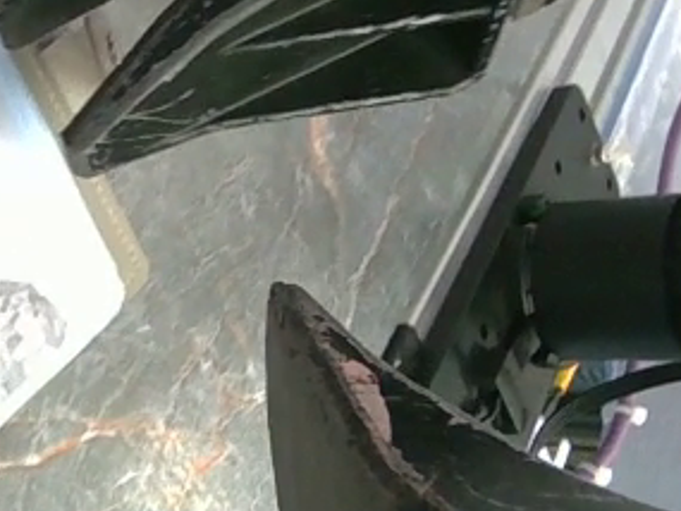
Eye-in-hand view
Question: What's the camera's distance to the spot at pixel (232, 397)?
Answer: 294 millimeters

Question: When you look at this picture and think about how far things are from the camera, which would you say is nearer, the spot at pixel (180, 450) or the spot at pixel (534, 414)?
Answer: the spot at pixel (180, 450)

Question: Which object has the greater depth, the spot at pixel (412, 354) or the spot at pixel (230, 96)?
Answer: the spot at pixel (412, 354)

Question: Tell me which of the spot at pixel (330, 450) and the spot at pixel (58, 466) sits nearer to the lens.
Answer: the spot at pixel (330, 450)

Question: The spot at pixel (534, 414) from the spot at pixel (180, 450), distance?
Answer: 195 millimeters

